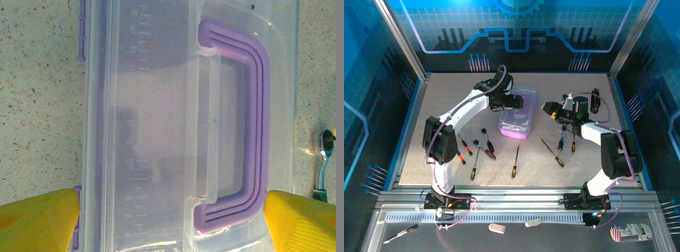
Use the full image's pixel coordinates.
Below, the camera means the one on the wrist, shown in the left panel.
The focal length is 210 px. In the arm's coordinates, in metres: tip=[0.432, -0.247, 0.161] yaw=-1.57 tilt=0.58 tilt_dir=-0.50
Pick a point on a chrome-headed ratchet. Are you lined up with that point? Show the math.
Chrome-headed ratchet: at (324, 163)
Where the gripper would land: (132, 159)
Offset right in the picture ≈ 0.286 m
Offset up in the picture ≈ -0.015 m
Picture right, in the arm's axes = (cos(yaw), sin(yaw)) = (cos(-1.57), sin(-1.57)) = (0.001, -1.000)
Picture up, in the arm's axes = (-sin(yaw), cos(yaw)) = (1.000, 0.001)
Move = offset right · picture right + offset up · picture up = 0.286 · (0.001, -1.000) + (-0.015) · (1.000, 0.001) = (-0.015, -0.286) m
New position = tip + move = (0.432, -0.247) + (-0.015, -0.286) = (0.417, -0.533) m
Length of the move = √((-0.015)² + (-0.286)²) = 0.286 m
Lined up (within 0.02 m)? 0.286 ≥ 0.02, so no
